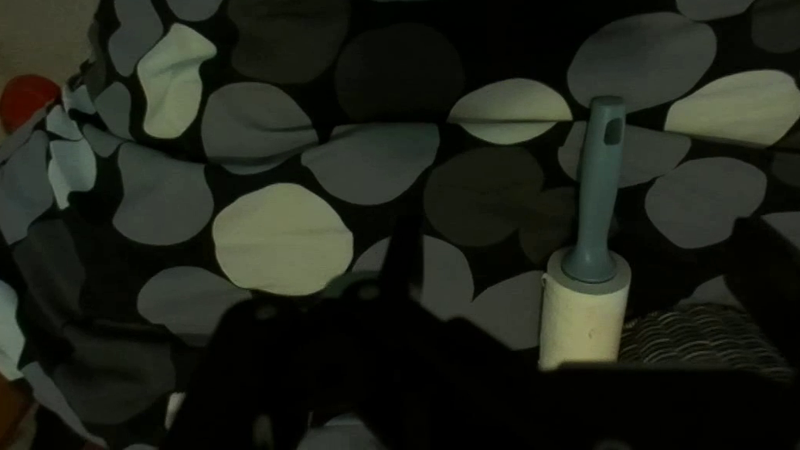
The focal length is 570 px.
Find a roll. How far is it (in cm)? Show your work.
Position in the image: (583, 308)
Opposite edges: (542, 309), (624, 312)
Apparent size = sqrt((624 - 542)^2 + (312 - 309)^2) = 82 px
Real size ≈ 5.9 cm
Distance = focal length * real size / apparent size = 570 * 5.9 / 82 = 41.0 cm
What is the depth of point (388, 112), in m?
0.36
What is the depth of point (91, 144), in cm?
46.1
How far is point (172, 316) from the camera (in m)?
0.46
